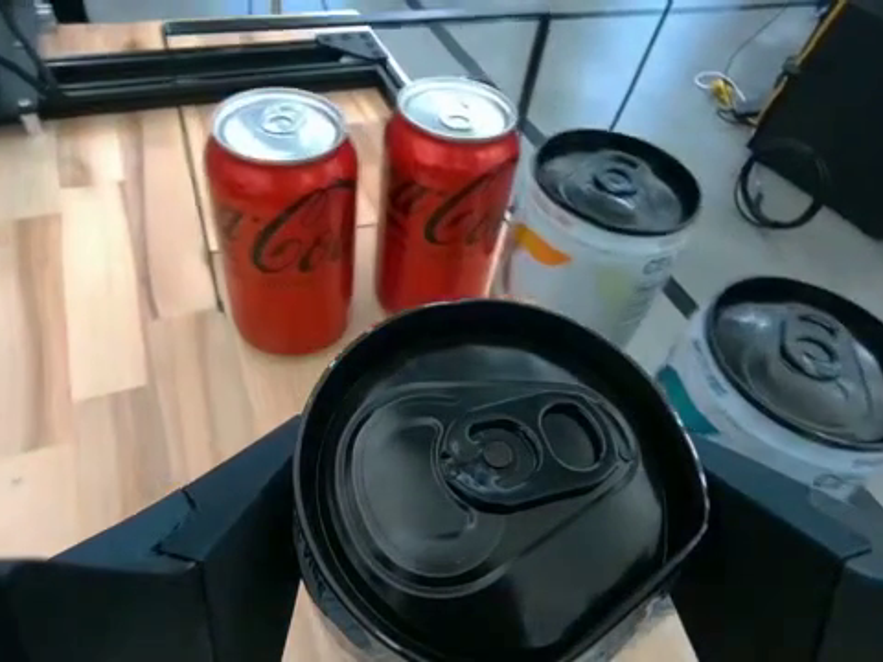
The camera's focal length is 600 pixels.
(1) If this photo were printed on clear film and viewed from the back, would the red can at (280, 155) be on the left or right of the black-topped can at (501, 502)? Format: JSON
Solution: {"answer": "right"}
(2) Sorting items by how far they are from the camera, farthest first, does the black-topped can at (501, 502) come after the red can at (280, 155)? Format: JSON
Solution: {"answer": "yes"}
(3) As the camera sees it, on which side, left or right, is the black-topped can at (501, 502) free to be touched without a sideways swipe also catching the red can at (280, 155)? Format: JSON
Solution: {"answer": "right"}
